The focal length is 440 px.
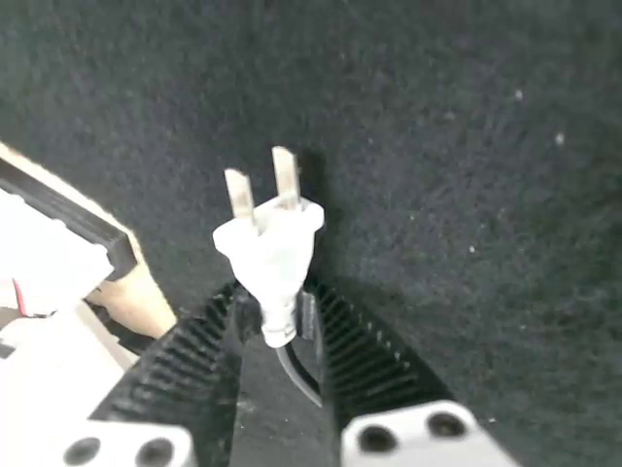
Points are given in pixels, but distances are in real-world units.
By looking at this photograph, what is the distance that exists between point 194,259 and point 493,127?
89mm

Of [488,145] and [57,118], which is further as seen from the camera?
[57,118]

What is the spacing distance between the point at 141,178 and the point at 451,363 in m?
0.100

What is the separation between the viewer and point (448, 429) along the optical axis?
7.8 cm

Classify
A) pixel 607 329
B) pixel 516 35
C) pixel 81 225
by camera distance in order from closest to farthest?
pixel 516 35 < pixel 607 329 < pixel 81 225

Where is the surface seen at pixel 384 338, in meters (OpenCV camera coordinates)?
(0.018, 0.025, 0.100)

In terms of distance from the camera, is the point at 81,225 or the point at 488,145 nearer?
the point at 488,145

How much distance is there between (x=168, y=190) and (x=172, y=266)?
28 millimetres

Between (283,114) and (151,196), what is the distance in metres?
0.049

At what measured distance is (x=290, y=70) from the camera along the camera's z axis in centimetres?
9.3

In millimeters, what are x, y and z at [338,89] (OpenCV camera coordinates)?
(7, -29, 92)

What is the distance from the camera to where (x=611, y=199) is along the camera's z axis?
87mm

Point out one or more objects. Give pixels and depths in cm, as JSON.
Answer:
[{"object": "white two-prong plug", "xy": [267, 243], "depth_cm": 10.4}]

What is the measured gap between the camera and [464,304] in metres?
0.111

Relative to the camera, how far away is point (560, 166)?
0.286ft

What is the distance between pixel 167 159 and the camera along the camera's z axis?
0.115 m

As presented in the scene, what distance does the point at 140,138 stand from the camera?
0.376 ft

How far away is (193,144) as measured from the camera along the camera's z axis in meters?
0.111
